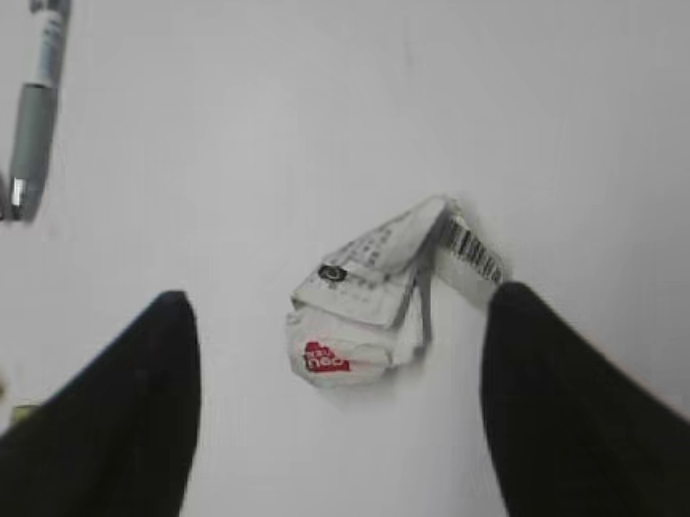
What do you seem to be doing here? Probably picking up crumpled paper
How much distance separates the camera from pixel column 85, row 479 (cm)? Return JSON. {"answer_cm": 7.4}
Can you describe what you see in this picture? Two dark, blurry gripper fingers reach in from the bottom over a white surface, with a crumpled piece of white printed paper near the middle and a grey pen at the upper left.
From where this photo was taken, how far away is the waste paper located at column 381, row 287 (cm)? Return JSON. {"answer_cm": 26.8}
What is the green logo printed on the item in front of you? The logo on it is red, not green.
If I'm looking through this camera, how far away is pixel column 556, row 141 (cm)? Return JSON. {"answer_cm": 28.2}
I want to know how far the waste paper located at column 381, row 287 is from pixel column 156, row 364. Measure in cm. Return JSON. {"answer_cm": 17.6}
